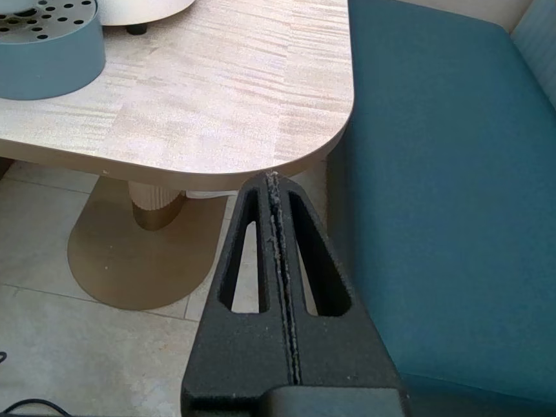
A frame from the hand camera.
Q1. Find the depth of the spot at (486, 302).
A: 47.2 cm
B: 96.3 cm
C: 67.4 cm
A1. C

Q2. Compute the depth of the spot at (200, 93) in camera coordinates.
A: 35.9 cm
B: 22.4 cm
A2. A

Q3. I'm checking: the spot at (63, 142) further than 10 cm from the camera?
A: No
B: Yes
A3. B

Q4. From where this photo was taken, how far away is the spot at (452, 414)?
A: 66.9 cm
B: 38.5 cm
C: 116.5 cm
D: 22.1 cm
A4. A

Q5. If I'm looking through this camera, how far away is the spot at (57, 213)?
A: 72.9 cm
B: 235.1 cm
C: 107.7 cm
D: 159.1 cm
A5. C

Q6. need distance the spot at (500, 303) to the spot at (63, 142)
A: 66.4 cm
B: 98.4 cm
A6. A

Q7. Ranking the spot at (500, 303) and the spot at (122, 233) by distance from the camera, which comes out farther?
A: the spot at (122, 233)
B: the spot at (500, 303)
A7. A

